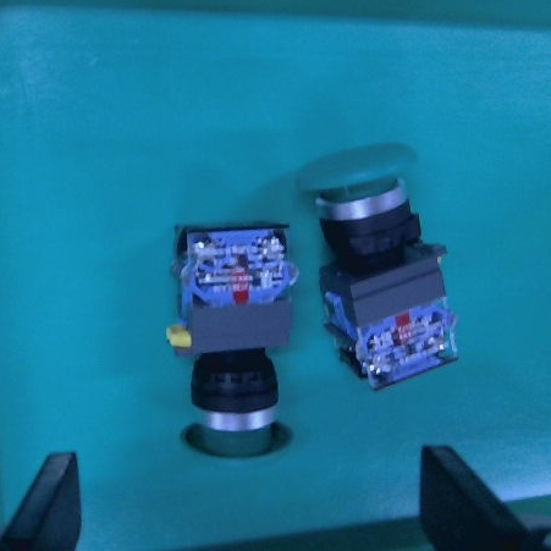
Q: Checking: how far is the green tray seen at 72,110 from my camera right now? Roughly is fine.
A: Its depth is about 0.18 metres.
Q: The gripper should point straight at the green tray seen at 72,110. How far must it move in each in-plane direction? Roughly is fine.
A: Just 0.05 metres to the left and 0.10 metres up.
